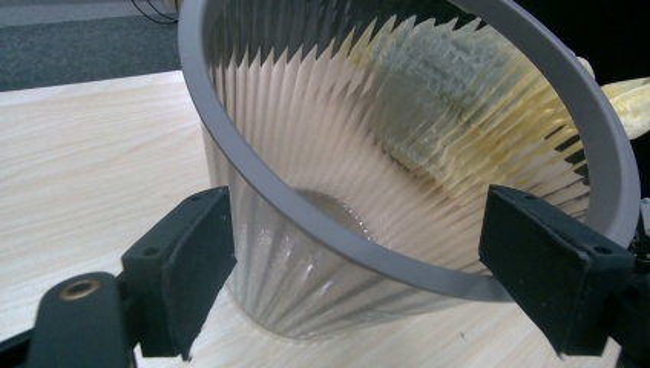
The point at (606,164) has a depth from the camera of 15.4 centimeters.
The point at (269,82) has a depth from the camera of 21.2 centimeters.
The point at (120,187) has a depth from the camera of 33.6 centimeters.
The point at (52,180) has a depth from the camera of 32.1 centimeters.
